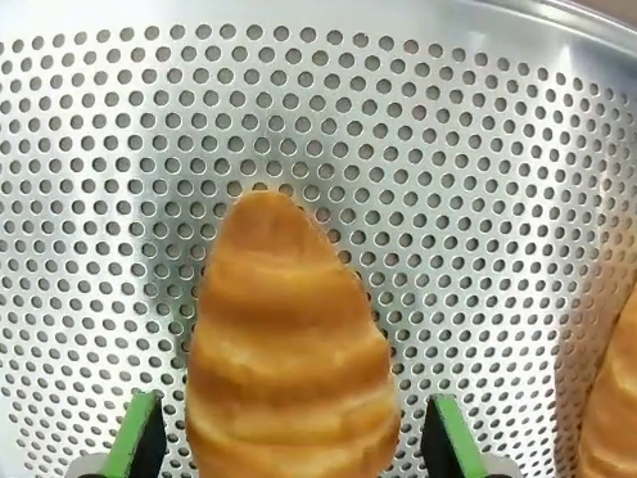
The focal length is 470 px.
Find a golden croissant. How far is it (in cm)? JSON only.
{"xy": [293, 411], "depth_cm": 11.9}
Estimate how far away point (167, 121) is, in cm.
13.5
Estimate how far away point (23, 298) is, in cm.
15.1
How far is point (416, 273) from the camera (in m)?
0.155
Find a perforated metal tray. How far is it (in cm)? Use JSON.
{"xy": [489, 143], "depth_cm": 14.1}
